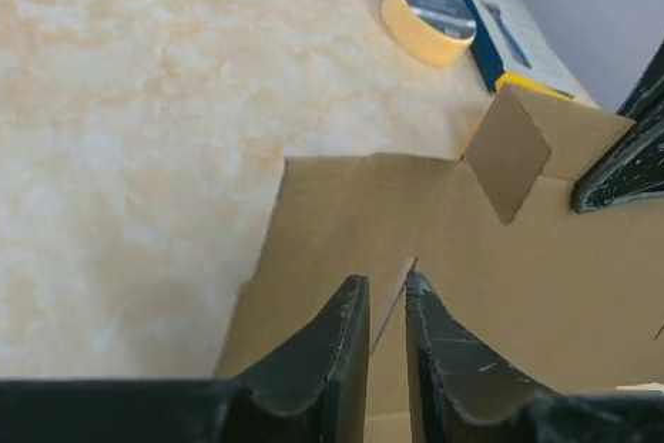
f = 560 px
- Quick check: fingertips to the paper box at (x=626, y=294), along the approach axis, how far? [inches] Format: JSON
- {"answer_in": 2.6}
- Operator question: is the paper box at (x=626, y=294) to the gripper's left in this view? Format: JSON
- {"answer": false}
